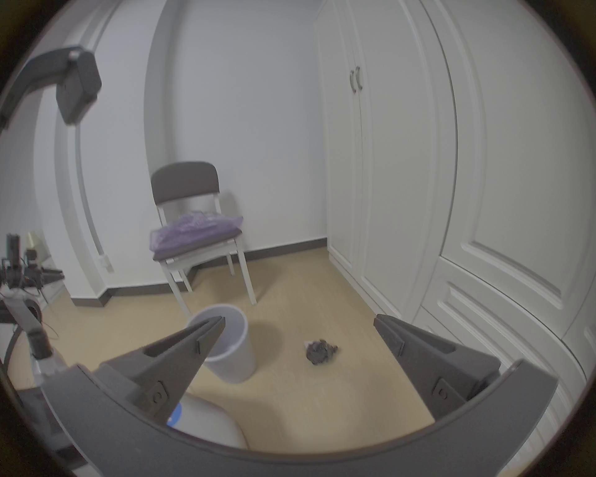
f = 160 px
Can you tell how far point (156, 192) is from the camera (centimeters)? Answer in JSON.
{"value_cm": 68.0}
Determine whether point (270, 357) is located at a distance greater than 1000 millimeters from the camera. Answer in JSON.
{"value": false}
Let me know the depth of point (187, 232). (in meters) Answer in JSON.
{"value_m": 0.604}
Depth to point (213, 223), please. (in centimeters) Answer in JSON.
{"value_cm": 65.0}
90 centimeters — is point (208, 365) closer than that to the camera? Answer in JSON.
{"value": true}
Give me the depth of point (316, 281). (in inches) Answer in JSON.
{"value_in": 39.1}
